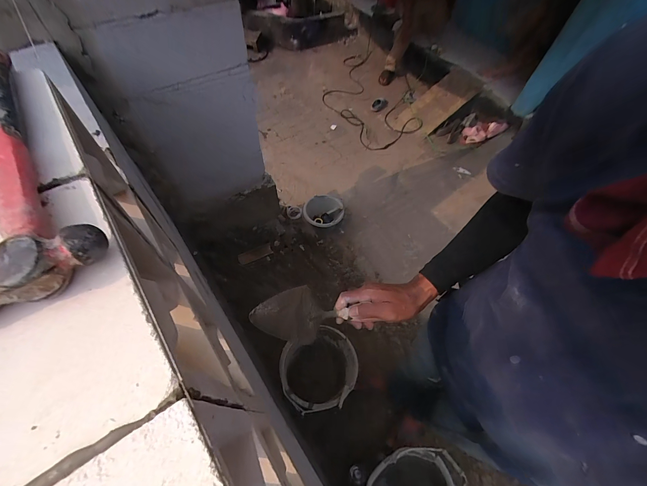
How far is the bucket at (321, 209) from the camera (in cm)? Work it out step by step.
Edge pixels: (302, 211), (344, 211)
True span: about 26.1 cm
Span in pixels = 344 - 302 = 42 px
Focal length: about 290 px
Distance = focal length * true span / span in pixels = 290 * 26.1 / 42 = 180.2 cm
